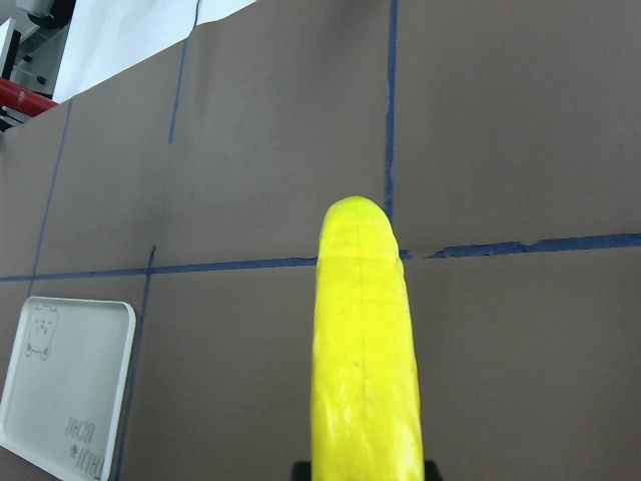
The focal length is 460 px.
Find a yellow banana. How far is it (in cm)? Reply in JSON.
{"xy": [366, 403], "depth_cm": 11.8}
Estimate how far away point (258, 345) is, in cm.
53.3
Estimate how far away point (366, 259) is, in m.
0.15
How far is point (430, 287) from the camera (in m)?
0.43
